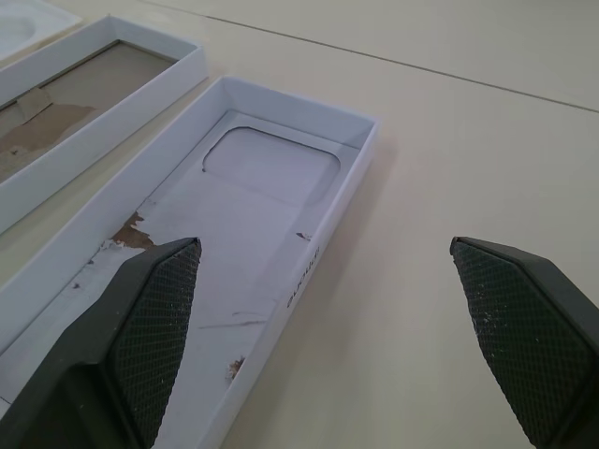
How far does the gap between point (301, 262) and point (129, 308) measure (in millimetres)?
103

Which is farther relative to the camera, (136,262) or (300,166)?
(300,166)

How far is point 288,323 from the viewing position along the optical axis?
6.77 inches

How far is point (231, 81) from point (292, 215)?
10.2cm

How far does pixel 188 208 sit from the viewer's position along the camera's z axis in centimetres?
21.5

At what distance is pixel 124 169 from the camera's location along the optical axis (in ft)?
0.64

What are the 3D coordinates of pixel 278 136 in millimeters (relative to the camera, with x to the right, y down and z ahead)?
(-11, -59, 246)

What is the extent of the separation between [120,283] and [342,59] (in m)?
0.28

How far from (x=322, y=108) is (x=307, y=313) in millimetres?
123

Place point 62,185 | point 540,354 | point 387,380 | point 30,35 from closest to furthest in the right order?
point 540,354 < point 387,380 < point 62,185 < point 30,35

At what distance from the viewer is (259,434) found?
145 millimetres

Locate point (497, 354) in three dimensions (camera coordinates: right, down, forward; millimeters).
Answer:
(45, 29, 80)

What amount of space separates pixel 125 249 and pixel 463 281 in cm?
16.8

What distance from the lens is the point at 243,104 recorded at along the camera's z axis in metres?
0.25

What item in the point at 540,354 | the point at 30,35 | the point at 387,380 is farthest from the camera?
the point at 30,35

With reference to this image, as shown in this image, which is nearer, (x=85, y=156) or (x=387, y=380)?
(x=387, y=380)

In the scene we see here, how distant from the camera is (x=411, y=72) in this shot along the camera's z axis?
11.43 inches

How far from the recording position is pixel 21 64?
0.27m

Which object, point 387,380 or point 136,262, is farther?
point 387,380

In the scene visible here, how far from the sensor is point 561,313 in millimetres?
63

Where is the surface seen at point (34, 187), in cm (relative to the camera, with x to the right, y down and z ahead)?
(-14.9, -2.1, 20.8)

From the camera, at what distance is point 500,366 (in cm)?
7.9

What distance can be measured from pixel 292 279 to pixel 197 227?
0.07 m
